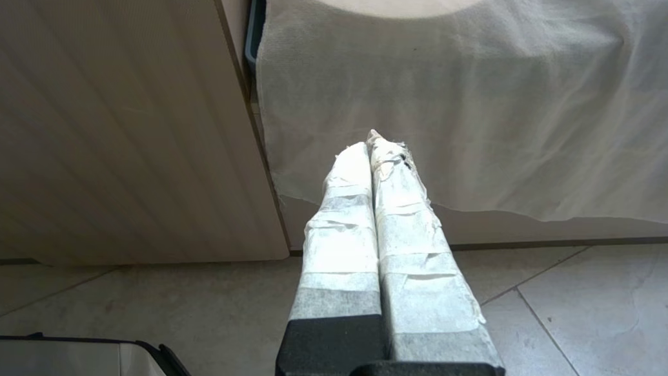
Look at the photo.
the surface at column 634, row 232 camera depth - 701 millimetres
the surface at column 625, row 193 or the surface at column 143, row 20 farther away - the surface at column 625, row 193
distance from camera to the surface at column 179, row 306 - 725 millimetres
depth of the surface at column 106, row 23 - 289 millimetres
the surface at column 270, row 84 vs the surface at column 634, row 281 farther - the surface at column 634, row 281
